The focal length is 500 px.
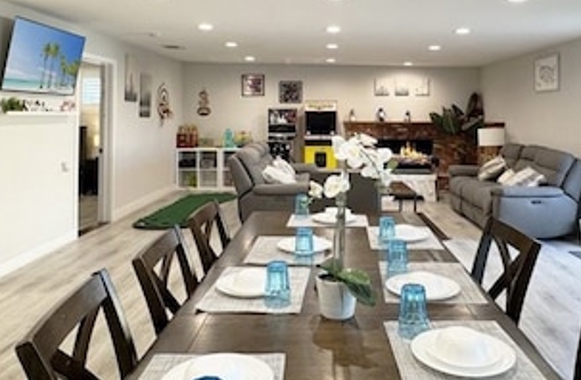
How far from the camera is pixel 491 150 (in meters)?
7.80

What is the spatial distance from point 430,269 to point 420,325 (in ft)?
1.81

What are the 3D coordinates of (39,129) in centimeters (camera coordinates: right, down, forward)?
(-234, -60, 498)

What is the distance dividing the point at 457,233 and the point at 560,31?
2.52 meters

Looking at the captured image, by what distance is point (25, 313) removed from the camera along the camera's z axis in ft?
12.1

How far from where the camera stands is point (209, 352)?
130 centimetres

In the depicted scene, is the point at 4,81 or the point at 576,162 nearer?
the point at 4,81

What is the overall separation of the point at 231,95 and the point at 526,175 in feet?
18.5

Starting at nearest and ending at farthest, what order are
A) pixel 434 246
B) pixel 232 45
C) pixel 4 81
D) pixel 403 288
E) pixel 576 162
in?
pixel 403 288
pixel 434 246
pixel 4 81
pixel 576 162
pixel 232 45

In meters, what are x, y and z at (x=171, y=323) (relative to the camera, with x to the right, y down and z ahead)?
(-0.32, 0.36, 1.48)

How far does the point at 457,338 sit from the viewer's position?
46.4 inches

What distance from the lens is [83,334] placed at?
1.36m

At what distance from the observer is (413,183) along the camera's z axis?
8.11 m

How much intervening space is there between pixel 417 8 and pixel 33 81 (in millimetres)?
3464

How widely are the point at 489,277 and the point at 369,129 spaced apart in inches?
207

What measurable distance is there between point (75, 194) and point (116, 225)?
0.97m

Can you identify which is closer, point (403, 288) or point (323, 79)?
point (403, 288)

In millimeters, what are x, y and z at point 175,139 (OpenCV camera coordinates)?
(-1981, -940, 9084)

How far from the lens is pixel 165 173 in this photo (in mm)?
8745

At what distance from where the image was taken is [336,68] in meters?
9.22

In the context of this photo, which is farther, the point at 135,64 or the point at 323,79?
the point at 323,79

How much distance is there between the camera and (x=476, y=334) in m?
1.19

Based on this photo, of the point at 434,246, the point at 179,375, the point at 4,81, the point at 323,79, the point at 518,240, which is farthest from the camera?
the point at 323,79
